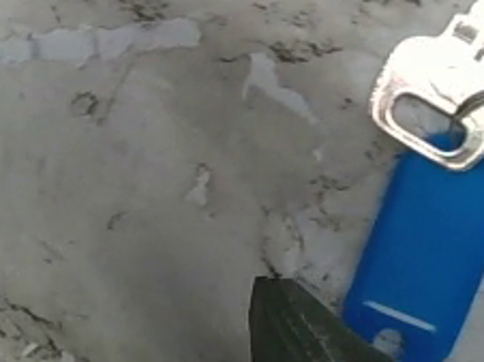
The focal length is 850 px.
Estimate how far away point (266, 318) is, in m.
0.135
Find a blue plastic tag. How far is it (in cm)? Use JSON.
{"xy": [442, 219], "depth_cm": 15.7}
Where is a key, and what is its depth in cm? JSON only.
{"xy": [442, 69], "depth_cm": 15.7}
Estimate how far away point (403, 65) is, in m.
0.159
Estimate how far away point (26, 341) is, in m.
0.191
